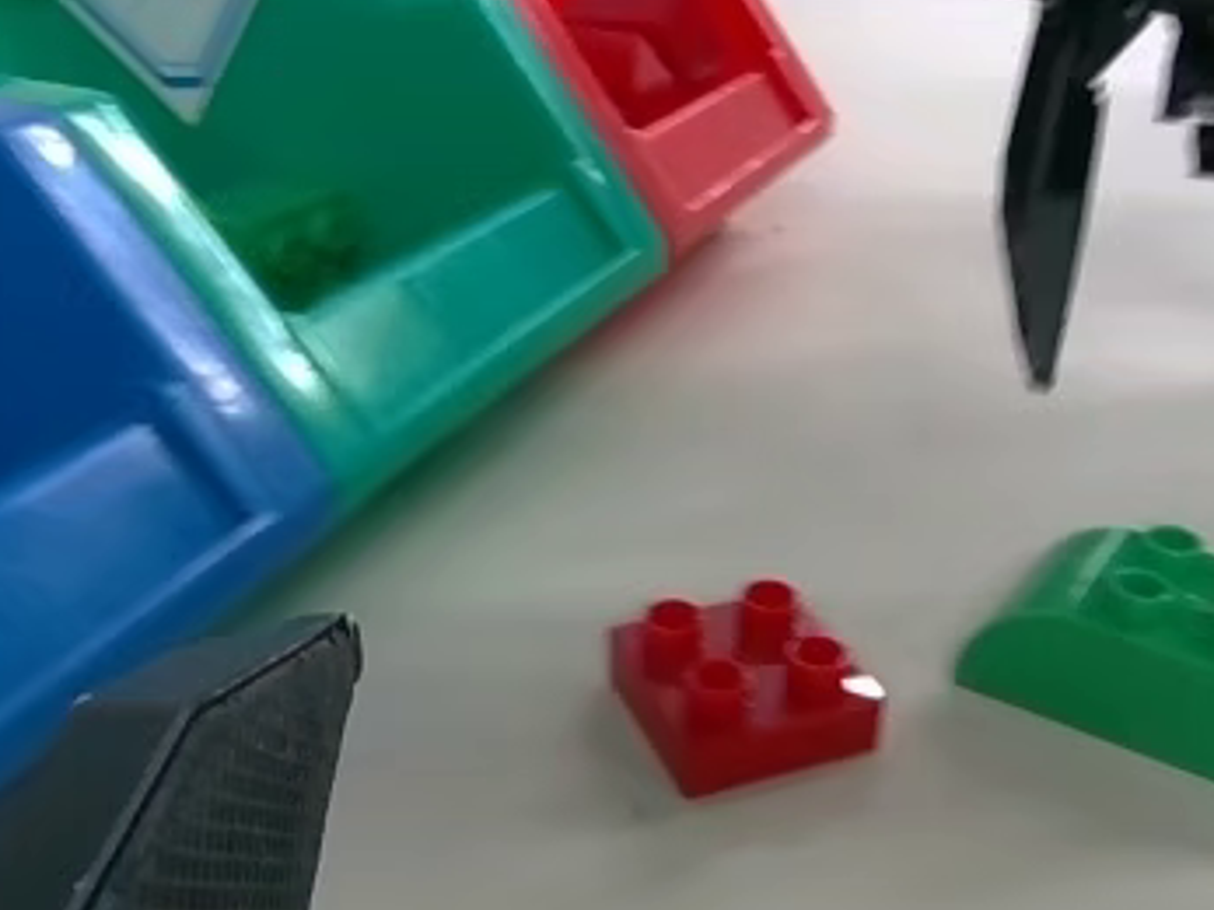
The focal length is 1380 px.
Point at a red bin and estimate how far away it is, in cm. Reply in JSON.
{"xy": [704, 99], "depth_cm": 33.1}
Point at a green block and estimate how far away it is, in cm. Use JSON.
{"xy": [1145, 642], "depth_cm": 19.6}
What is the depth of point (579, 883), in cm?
17.5
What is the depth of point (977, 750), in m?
0.202
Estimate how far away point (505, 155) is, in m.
0.279
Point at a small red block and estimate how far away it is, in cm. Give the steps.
Position in the image: (743, 694)
Opposite edges: (631, 711), (848, 655)
Size in pixels = sqrt((848 - 631)^2 + (711 - 655)^2) = 224 px
Physical size ≈ 3.2 cm
Distance from the camera = focal length * physical size / size in pixels = 1380 * 3.2 / 224 = 19.7 cm
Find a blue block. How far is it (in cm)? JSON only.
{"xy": [36, 477], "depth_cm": 16.1}
